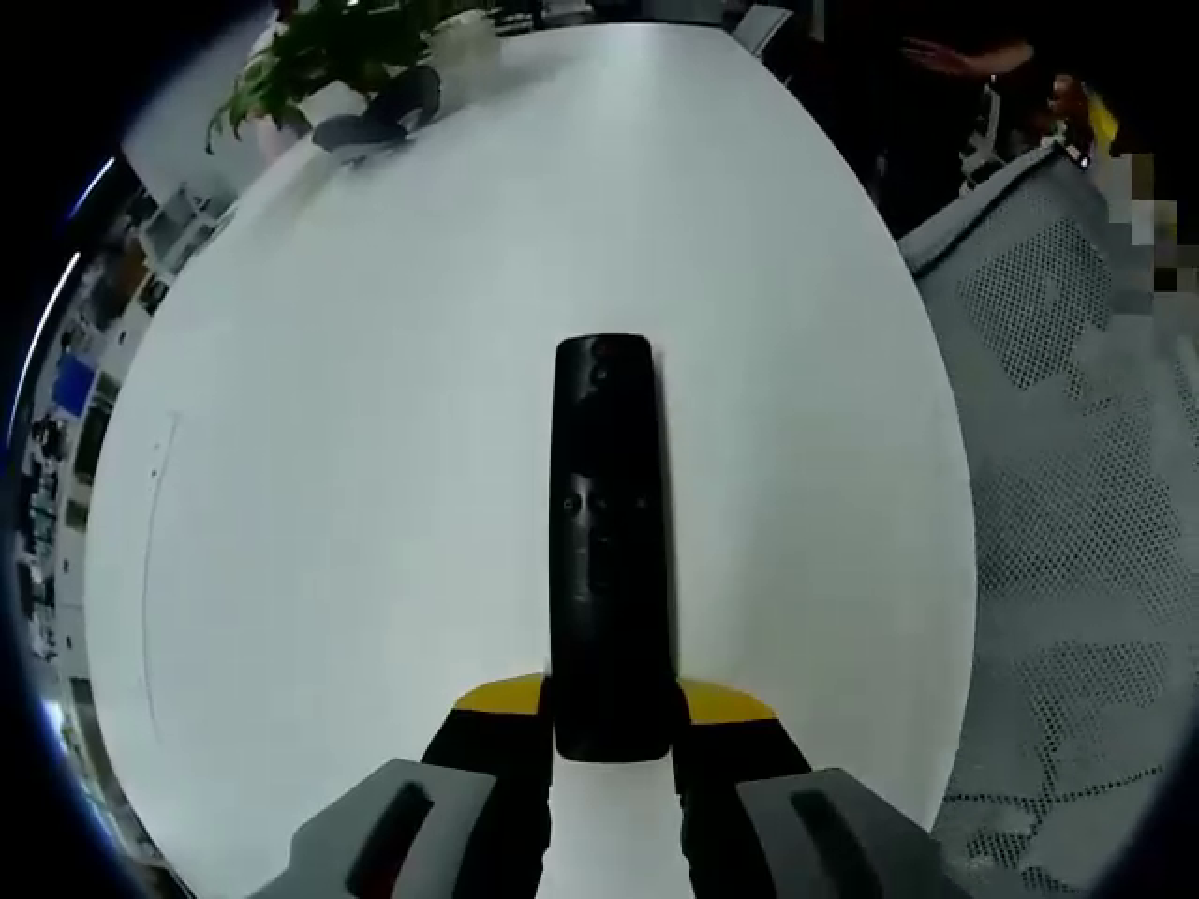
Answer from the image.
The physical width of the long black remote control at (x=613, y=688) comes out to 3.5 centimetres.
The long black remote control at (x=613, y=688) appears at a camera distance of 10.7 centimetres.
